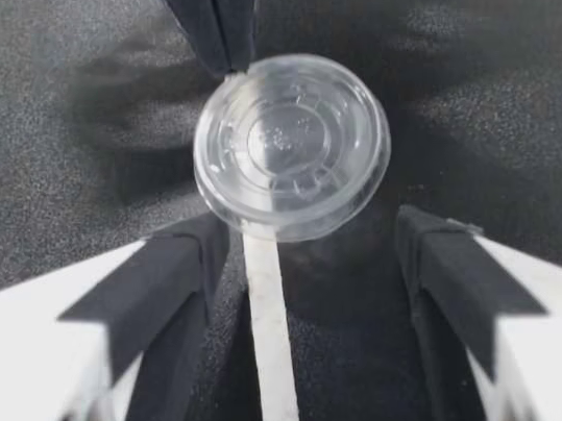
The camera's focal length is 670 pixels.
Using depth, how far is the strip at x=269, y=331 from the surface at x=80, y=287?
1) 83 mm 2) 44 mm
1
Please verify whether the lens is less than 400 mm from the strip at x=269, y=331.
1) Yes 2) No
1
From the surface at x=367, y=114, how far is the surface at x=224, y=319?
1) 60 mm 2) 37 mm
1
How much more distant than the surface at x=367, y=114 is the surface at x=24, y=238?
1) 35 mm 2) 5 mm 3) 10 mm 4) 19 mm
1
Relative to the camera, is the surface at x=107, y=154 farther off than the surface at x=224, y=319?
1) No 2) Yes
2
